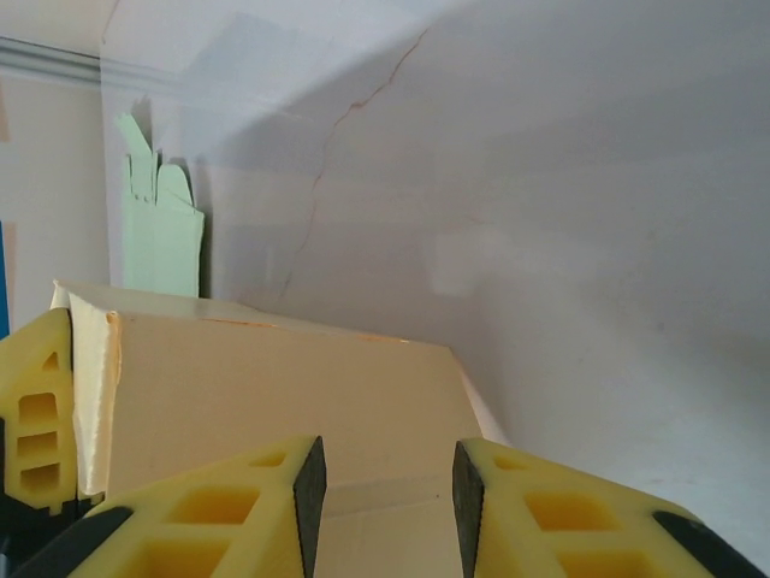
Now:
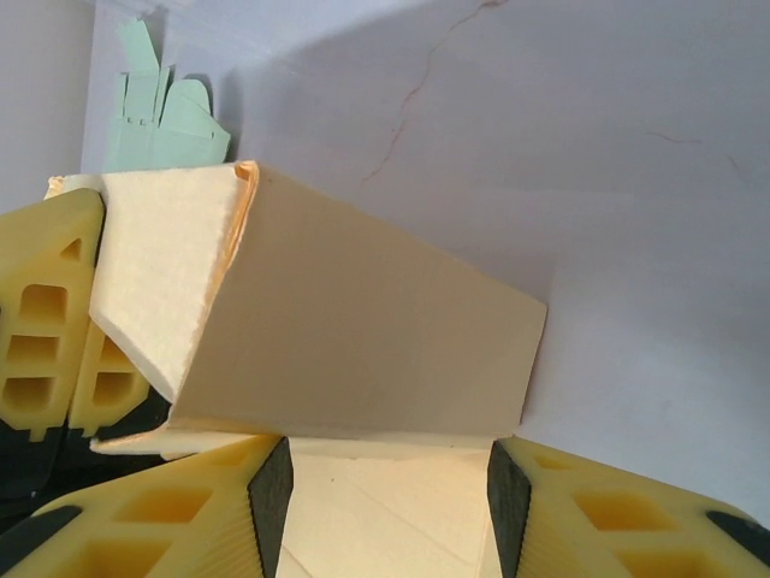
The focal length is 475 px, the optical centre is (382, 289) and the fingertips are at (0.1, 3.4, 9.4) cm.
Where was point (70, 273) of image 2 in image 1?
[53, 380]
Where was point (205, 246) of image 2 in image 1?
[97, 375]
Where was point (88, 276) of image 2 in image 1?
[68, 379]
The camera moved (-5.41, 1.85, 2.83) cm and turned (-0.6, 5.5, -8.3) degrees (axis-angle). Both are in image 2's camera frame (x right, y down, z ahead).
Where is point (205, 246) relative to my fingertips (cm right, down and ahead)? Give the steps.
Match in image 1: (97, 375)
Lens distortion: small
With the camera's turn undone = (97, 375) rotated by (0.6, -5.5, 8.3) degrees = (22, 327)
Shift in x = 22 - 205 = -183 px
Pixels from centre = 22 - 382 = -360 px
Depth = (focal length * move right - pixels from centre * move ahead) / shift = (475 * (-5.41) - (-360) * 2.83) / (-183) = (-2569.75 - (-1018.8)) / (-183) = -1550.95 / (-183) = 8.5 cm
Right of the camera = (x - centre x) * depth / focal length = (205 - 382) * 8.5 / 475 = -3.2 cm
Down from the camera = (y - centre y) * depth / focal length = (246 - 289) * 8.5 / 475 = -0.8 cm
From the fingertips = (right, down, depth) - fingertips = (-3.2, -0.8, 8.5) - (0.1, 3.4, 9.4) = (-3.3, -4.2, -0.9) cm
Between the fingers? no
